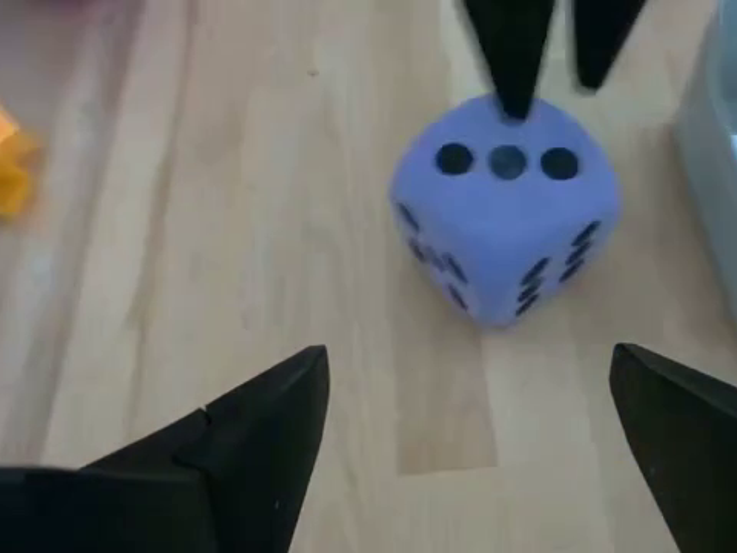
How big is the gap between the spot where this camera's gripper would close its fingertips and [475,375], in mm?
146

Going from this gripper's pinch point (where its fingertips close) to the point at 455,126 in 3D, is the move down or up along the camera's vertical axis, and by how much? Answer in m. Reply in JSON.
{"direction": "up", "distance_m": 0.084}

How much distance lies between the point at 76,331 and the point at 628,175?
33.3cm

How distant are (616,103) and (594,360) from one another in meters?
0.167

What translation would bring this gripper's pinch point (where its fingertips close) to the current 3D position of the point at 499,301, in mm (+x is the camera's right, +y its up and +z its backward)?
(36, 8, -108)

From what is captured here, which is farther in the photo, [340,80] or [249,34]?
[249,34]

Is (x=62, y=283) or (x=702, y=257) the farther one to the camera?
(x=62, y=283)

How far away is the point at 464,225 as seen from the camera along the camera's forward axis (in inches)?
7.65

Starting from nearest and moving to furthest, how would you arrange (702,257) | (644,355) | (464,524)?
(644,355) → (464,524) → (702,257)

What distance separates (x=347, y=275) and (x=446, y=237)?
0.304ft

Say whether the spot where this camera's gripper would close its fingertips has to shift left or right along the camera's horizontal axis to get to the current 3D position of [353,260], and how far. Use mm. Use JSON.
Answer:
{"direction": "left", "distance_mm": 29}

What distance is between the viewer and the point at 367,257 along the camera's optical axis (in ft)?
0.937

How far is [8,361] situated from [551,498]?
305 mm

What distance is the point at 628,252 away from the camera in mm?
256

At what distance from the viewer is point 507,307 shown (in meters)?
0.224

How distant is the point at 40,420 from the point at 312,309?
157 millimetres

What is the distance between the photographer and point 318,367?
0.098 meters

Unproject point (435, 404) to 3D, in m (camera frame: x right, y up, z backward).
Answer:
(0.034, -0.064, -0.244)

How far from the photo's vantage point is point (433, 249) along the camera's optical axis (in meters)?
0.224

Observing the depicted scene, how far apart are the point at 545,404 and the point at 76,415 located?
247mm

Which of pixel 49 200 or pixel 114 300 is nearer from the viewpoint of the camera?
pixel 114 300

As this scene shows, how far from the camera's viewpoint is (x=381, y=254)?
285 mm

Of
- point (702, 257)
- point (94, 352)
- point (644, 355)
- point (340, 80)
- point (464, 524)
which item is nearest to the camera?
point (644, 355)

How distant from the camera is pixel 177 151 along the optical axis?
0.347 m

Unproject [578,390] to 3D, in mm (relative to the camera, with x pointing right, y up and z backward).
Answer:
(103, -56, -233)

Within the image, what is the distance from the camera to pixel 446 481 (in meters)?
0.229

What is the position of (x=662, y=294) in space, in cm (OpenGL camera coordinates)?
(15.3, -0.9, -24.3)
